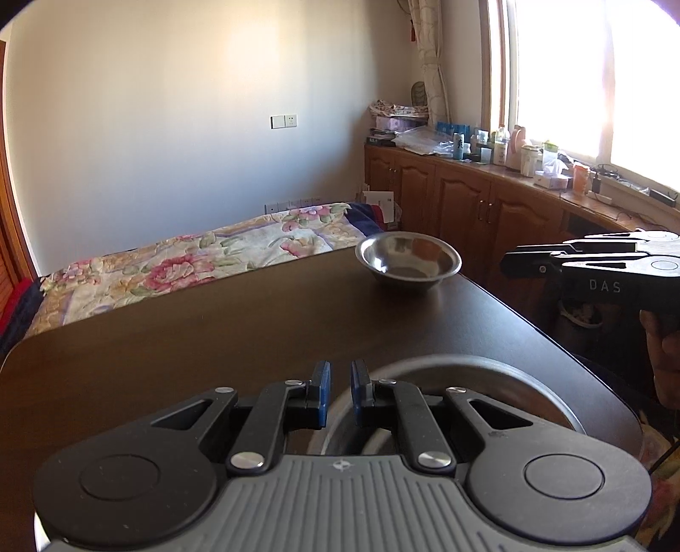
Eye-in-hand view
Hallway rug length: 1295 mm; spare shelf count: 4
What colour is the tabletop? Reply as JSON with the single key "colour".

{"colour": "dark brown"}

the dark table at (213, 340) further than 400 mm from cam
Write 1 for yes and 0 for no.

0

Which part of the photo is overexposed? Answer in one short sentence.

The window at the upper right is blown out to white.

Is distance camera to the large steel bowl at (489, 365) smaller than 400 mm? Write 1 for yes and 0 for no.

1

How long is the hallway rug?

1295 mm

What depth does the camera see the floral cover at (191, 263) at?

1059 mm

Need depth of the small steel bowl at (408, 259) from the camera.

438 mm

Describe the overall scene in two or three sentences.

A gripper is held over a table with two metal bowls on it, and another gripper is visible at the right. Behind the table is a bed with a flowery cover against a plain wall. Wooden cabinets with assorted items on top run beneath a window.

